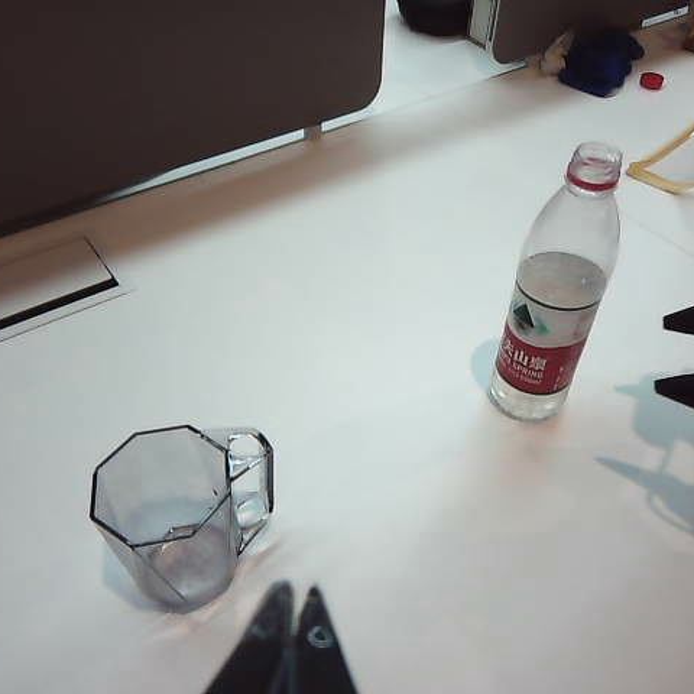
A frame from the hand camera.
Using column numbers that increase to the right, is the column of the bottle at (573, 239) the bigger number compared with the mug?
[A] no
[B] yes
B
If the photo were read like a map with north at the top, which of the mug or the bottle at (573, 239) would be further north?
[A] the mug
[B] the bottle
B
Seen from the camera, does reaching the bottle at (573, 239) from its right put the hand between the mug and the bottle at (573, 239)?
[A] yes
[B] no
B
